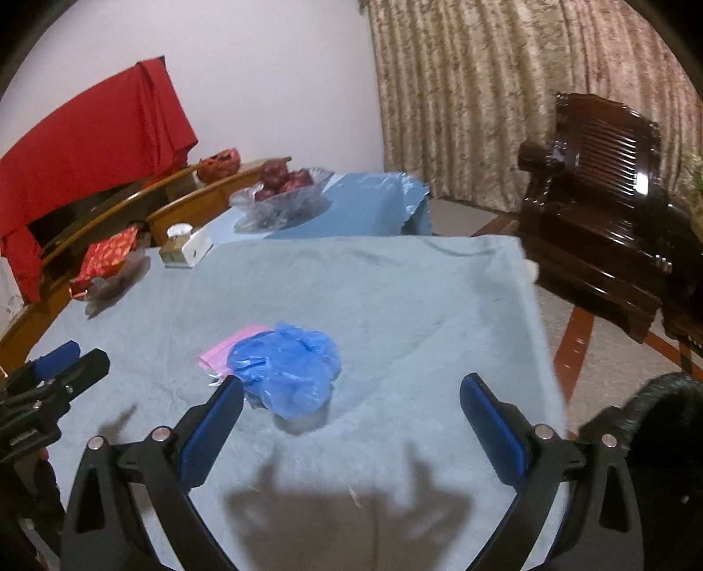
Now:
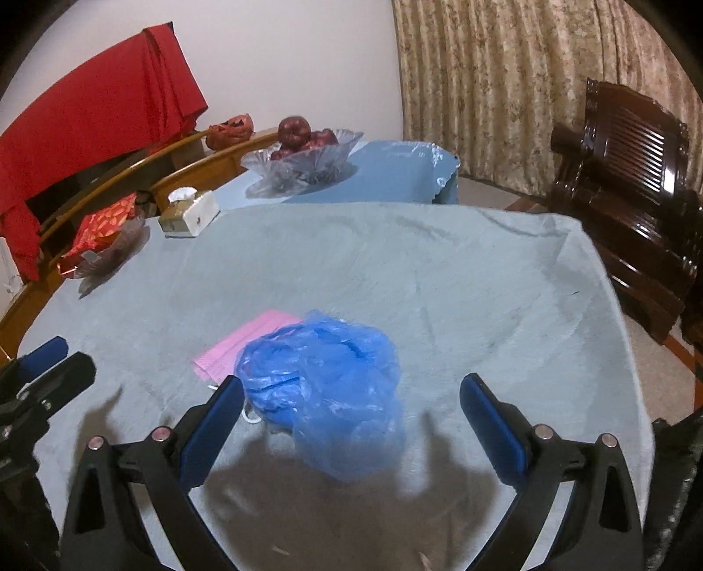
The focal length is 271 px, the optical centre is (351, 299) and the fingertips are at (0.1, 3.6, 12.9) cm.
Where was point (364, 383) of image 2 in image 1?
[309, 365]
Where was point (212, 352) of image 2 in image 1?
[210, 352]
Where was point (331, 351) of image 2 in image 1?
[288, 344]
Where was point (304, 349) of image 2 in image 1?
[270, 343]
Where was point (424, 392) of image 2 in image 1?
[359, 377]
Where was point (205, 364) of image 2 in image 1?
[205, 359]
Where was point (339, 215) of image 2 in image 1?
[309, 249]
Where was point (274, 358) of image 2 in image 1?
[251, 349]
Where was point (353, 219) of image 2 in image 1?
[319, 252]
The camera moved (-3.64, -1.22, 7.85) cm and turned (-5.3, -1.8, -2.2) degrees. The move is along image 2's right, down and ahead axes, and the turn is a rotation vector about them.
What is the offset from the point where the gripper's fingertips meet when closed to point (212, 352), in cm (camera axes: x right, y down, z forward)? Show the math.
Match in image 1: (210, 352)
Lens distortion: large, but it has little effect on this depth
With the camera's turn undone = (210, 352) rotated by (5.3, 1.8, 2.2) degrees = (221, 321)
Disparity in y = 321 - 352 = -31 px
Pixels from centre = 321 - 299 = 22 px
Depth = (focal length · move down - pixels from centre · move ahead) / disparity = (271 · (-1.22) - 22 · 7.85) / (-31) = (-330.62 - 172.7) / (-31) = -503.32 / (-31) = 16.2 cm
Right of the camera ≈ -9.3 cm
Down from the camera ≈ 3.6 cm
Offset = (right, down, depth) - fingertips = (-9.3, 3.6, 16.2) - (0.1, 3.6, 12.9) = (-9.4, 0.0, 3.3) cm
Would the fingertips close on that exact spot? no
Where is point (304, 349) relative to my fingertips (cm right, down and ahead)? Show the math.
Match in image 1: (270, 343)
Lens distortion: small
With the camera's turn undone = (270, 343) rotated by (5.3, 1.8, 2.2) degrees = (279, 314)
Disparity in y = 314 - 349 = -35 px
Pixels from centre = 314 - 299 = 15 px
Depth = (focal length · move down - pixels from centre · move ahead) / disparity = (271 · (-1.22) - 15 · 7.85) / (-35) = (-330.62 - 117.75) / (-35) = -448.37 / (-35) = 12.8 cm
Right of the camera ≈ -2.3 cm
Down from the camera ≈ 2.5 cm
Offset = (right, down, depth) - fingertips = (-2.3, 2.5, 12.8) - (0.1, 3.6, 12.9) = (-2.4, -1.1, -0.1) cm
Would the fingertips close on that exact spot? maybe
